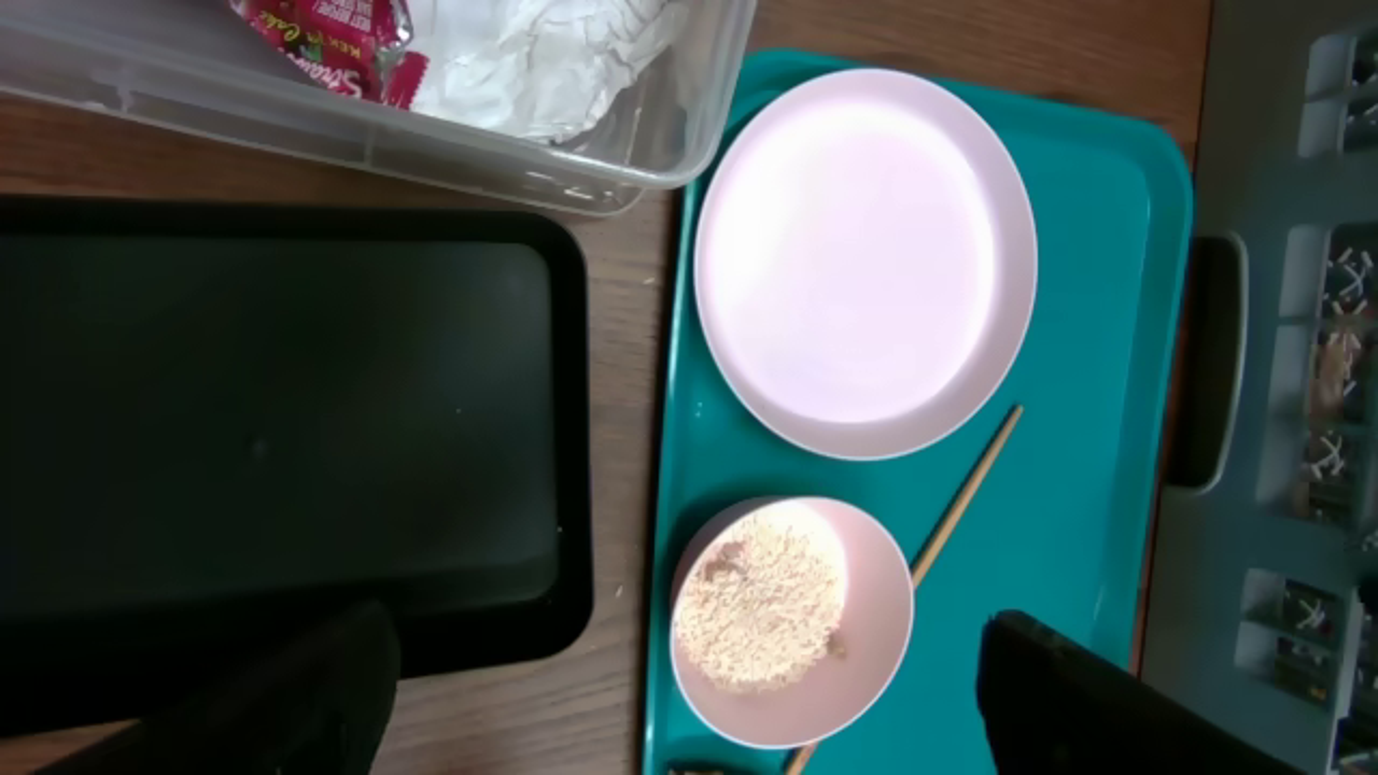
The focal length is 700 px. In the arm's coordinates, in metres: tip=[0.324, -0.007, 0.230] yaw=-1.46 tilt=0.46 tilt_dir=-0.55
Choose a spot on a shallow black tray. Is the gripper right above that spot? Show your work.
Shallow black tray: at (293, 386)
Spot straight below the gripper: (539, 412)
Offset right in the picture ≈ -0.100 m
Offset up in the picture ≈ 0.013 m
Picture right, in the arm's axes = (cos(yaw), sin(yaw)) = (cos(-1.46), sin(-1.46)) = (0.111, -0.994)
Picture up, in the arm's axes = (-sin(yaw), cos(yaw)) = (0.994, 0.111)
Move = offset right · picture right + offset up · picture up = -0.100 · (0.111, -0.994) + 0.013 · (0.994, 0.111) = (0.002, 0.101) m
Goal = tip + move = (0.324, -0.007) + (0.002, 0.101) = (0.326, 0.094) m
Distance to move = √(0.002² + 0.101²) = 0.101 m
Lined up (within 0.02 m)? 0.101 ≥ 0.02, so no
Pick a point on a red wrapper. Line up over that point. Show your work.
Red wrapper: at (341, 35)
Spot straight below the gripper: (539, 412)
Offset right in the picture ≈ -0.069 m
Offset up in the picture ≈ 0.137 m
Picture right, in the arm's axes = (cos(yaw), sin(yaw)) = (cos(-1.46), sin(-1.46)) = (0.111, -0.994)
Picture up, in the arm's axes = (-sin(yaw), cos(yaw)) = (0.994, 0.111)
Move = offset right · picture right + offset up · picture up = -0.069 · (0.111, -0.994) + 0.137 · (0.994, 0.111) = (0.129, 0.084) m
Goal = tip + move = (0.324, -0.007) + (0.129, 0.084) = (0.453, 0.077) m
Distance to move = √(0.129² + 0.084²) = 0.154 m
Lined up before the move (within 0.02 m)? 0.154 ≥ 0.02, so no
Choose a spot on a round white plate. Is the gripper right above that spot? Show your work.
Round white plate: at (868, 244)
Spot straight below the gripper: (539, 412)
Offset right in the picture ≈ 0.162 m
Offset up in the picture ≈ 0.082 m
Picture right, in the arm's axes = (cos(yaw), sin(yaw)) = (cos(-1.46), sin(-1.46)) = (0.111, -0.994)
Picture up, in the arm's axes = (-sin(yaw), cos(yaw)) = (0.994, 0.111)
Move = offset right · picture right + offset up · picture up = 0.162 · (0.111, -0.994) + 0.082 · (0.994, 0.111) = (0.099, -0.152) m
Goal = tip + move = (0.324, -0.007) + (0.099, -0.152) = (0.423, -0.159) m
Distance to move = √(0.099² + (-0.152)²) = 0.181 m
Lined up (within 0.02 m)? 0.181 ≥ 0.02, so no
